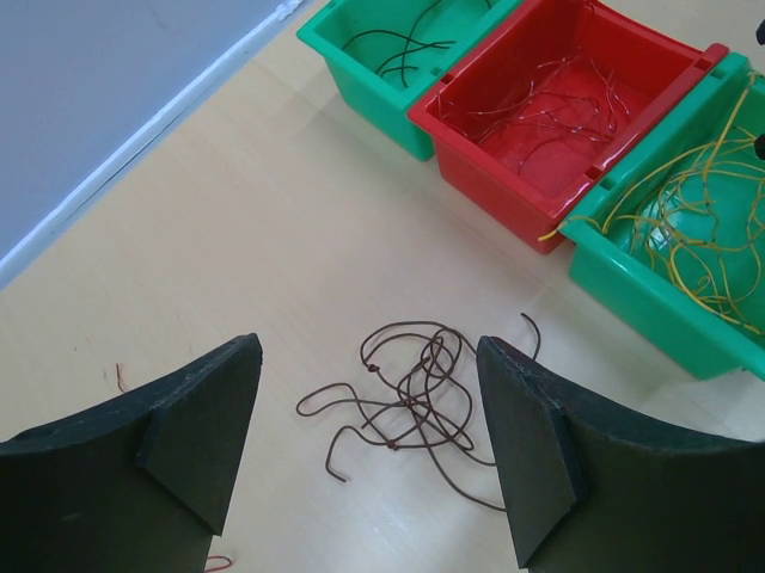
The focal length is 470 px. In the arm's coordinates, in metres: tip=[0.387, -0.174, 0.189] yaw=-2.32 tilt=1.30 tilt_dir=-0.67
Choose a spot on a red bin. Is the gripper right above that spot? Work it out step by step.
Red bin: at (551, 100)
Where the gripper would land: (447, 416)
Error right in the image ≈ 0.096 m
Error up in the image ≈ 0.230 m
Image right, in the arm's axes = (cos(yaw), sin(yaw)) = (cos(-2.32), sin(-2.32)) = (-0.681, -0.732)
Image up, in the arm's axes = (-sin(yaw), cos(yaw)) = (0.732, -0.681)
Move = error right × image right + error up × image up = 0.096 × (-0.681, -0.732) + 0.230 × (0.732, -0.681) = (0.103, -0.227) m
Goal = tip + move = (0.387, -0.174) + (0.103, -0.227) = (0.490, -0.401) m
Distance to move = √(0.103² + (-0.227)²) = 0.249 m
Lined up (within 0.02 m)? 0.249 ≥ 0.02, so no
